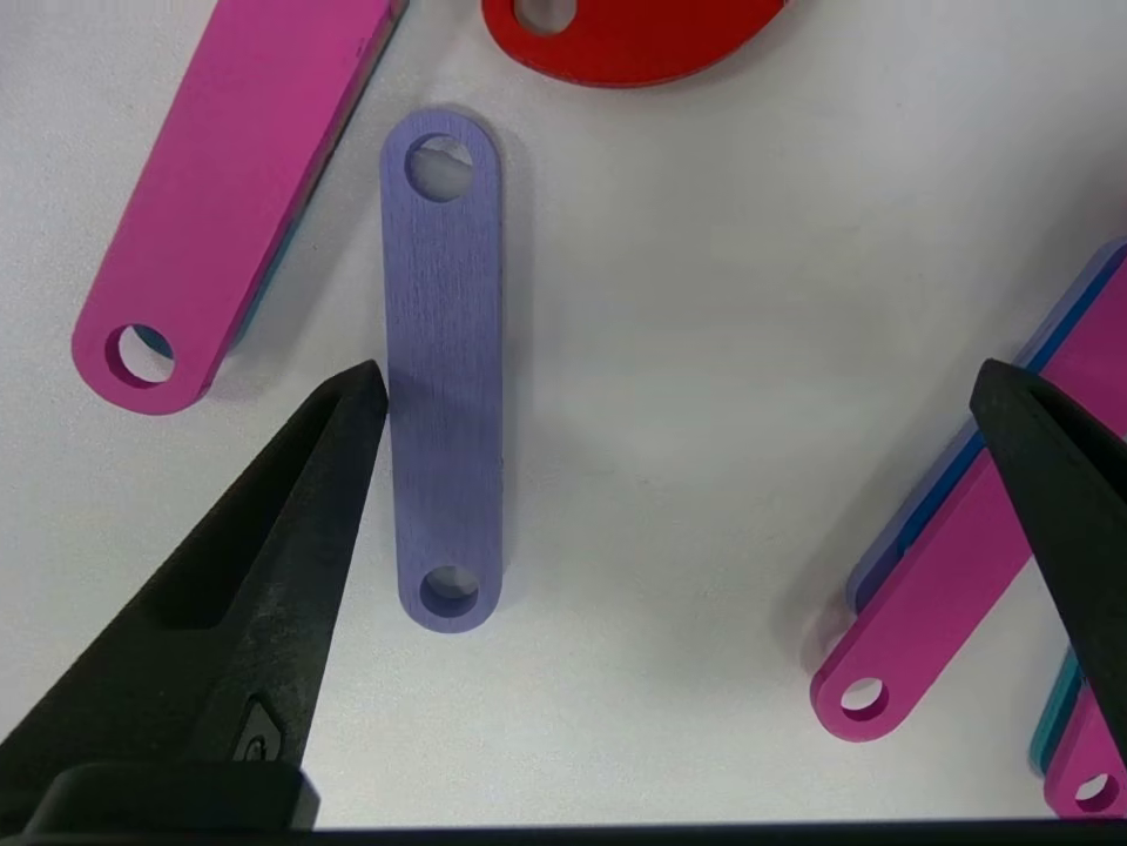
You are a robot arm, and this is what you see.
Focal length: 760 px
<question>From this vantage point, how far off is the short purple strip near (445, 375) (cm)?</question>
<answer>Depth: 12.6 centimeters.</answer>
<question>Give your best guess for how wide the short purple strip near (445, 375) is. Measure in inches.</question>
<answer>Maybe 0.7 inches.</answer>
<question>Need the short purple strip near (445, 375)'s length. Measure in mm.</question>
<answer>Looks like 89 millimeters.</answer>
